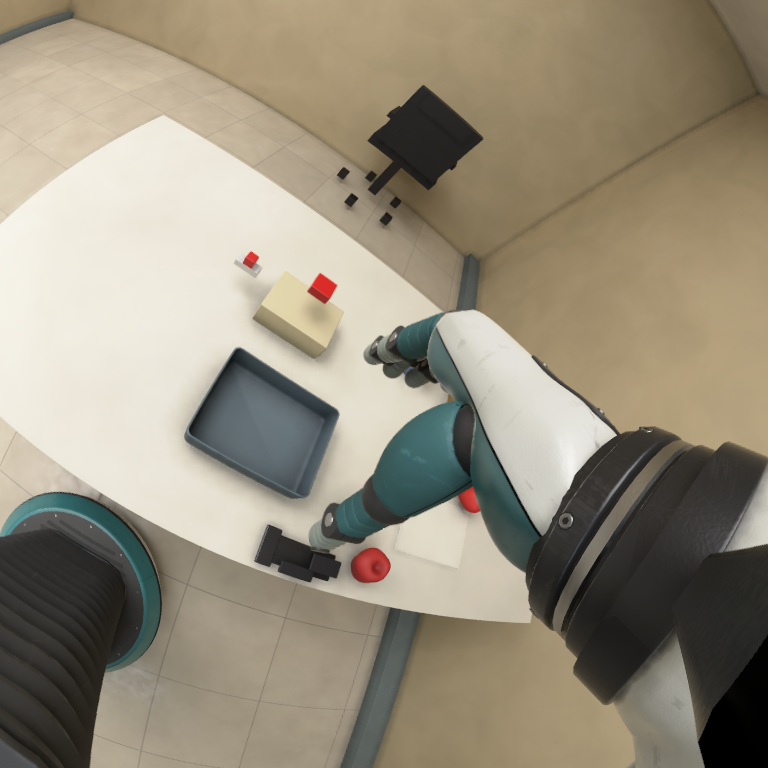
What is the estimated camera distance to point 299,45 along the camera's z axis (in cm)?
151.0

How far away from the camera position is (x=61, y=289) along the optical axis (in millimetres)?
341

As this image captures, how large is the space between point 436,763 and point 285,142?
11.495 ft

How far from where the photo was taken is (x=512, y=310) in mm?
2044

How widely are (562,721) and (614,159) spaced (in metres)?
3.029

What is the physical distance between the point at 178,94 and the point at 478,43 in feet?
6.659

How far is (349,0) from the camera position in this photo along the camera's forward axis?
1.192 meters

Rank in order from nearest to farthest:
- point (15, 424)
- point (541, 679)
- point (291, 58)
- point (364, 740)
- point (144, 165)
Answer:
point (15, 424) < point (144, 165) < point (541, 679) < point (364, 740) < point (291, 58)

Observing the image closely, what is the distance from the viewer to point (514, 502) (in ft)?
0.235

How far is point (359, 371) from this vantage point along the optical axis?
64.5 centimetres

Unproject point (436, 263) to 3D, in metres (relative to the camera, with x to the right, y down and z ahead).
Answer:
(0.397, -0.911, 2.465)

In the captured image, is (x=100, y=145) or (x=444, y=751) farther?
(x=100, y=145)

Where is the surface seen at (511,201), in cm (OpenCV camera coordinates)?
(96.9, -138.8, 223.0)

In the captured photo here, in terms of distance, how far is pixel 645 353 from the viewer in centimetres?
111.5

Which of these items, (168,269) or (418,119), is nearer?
(168,269)

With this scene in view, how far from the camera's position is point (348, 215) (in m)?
2.038

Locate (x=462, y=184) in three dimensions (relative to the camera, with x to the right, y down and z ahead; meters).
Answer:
(0.591, -1.502, 2.237)

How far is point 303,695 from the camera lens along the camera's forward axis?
95.3 cm

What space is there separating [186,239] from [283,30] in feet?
7.964

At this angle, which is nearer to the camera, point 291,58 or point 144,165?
point 144,165

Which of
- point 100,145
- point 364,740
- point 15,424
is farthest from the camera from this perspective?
point 100,145

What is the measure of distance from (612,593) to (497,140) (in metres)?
2.624

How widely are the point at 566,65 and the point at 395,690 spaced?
3543 mm
